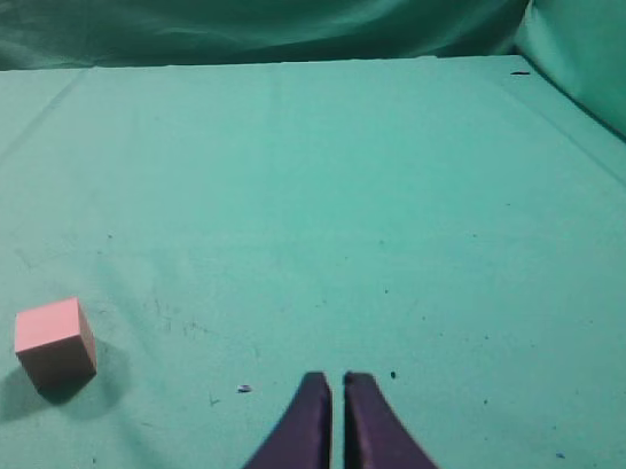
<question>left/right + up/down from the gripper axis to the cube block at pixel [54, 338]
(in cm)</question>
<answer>Move the gripper 13.8 centimetres left and 8.3 centimetres down.</answer>
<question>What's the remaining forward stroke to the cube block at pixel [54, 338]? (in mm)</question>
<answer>Approximately 146 millimetres.</answer>
